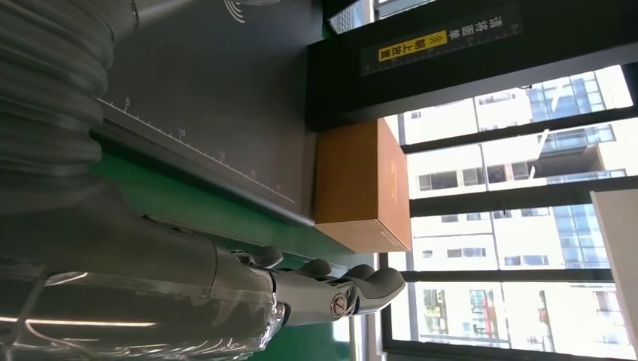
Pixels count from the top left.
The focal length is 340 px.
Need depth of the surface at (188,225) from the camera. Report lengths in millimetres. 341
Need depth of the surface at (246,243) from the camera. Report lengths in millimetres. 421
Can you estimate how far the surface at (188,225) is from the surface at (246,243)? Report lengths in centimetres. 9.6
